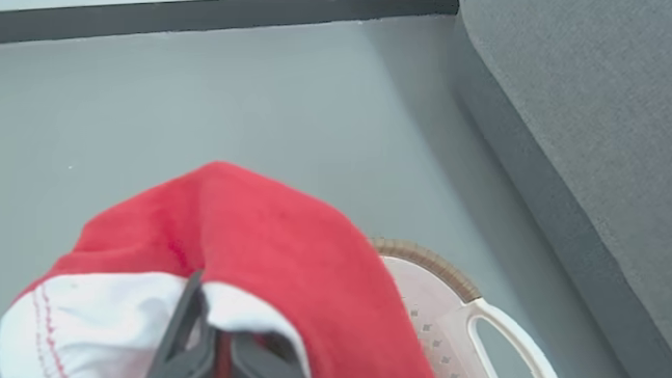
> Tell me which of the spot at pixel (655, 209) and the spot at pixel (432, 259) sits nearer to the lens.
The spot at pixel (432, 259)
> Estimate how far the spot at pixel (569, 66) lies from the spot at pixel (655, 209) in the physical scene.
13.4cm
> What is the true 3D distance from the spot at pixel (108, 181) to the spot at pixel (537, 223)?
45.3cm
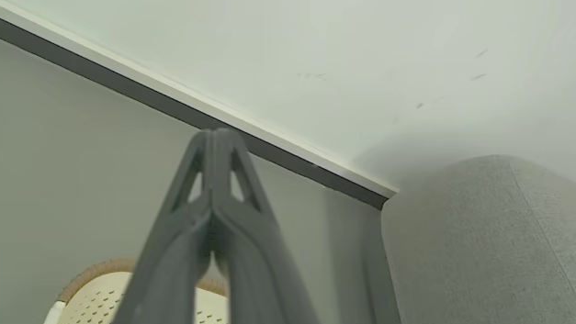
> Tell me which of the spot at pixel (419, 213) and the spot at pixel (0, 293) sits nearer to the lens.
The spot at pixel (0, 293)
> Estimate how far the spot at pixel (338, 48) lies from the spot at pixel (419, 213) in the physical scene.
27.5cm
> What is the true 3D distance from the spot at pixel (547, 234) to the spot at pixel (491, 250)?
6.4cm
